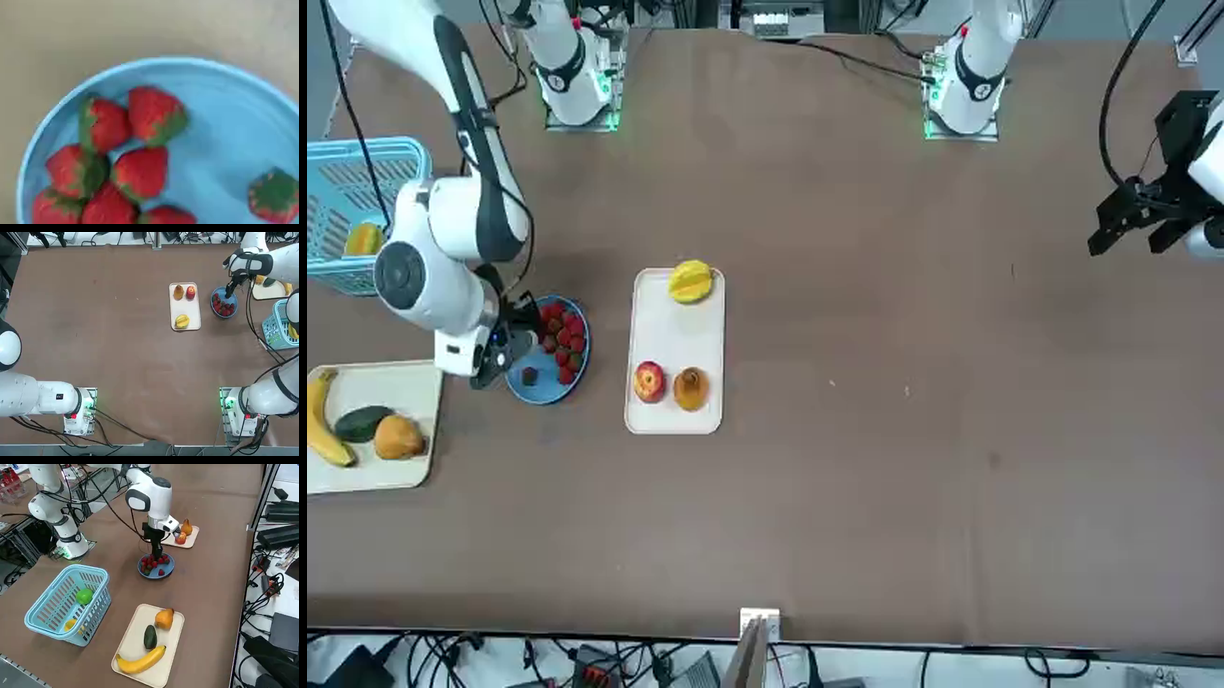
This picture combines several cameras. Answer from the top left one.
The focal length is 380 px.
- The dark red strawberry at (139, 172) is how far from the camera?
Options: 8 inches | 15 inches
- 8 inches
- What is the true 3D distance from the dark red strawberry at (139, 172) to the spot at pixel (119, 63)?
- 3 inches
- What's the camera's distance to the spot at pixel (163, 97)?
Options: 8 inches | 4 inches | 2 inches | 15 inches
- 8 inches
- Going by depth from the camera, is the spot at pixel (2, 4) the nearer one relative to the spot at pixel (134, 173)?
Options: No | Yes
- No
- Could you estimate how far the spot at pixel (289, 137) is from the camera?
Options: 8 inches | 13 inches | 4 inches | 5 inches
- 8 inches
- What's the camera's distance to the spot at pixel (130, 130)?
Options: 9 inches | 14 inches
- 9 inches
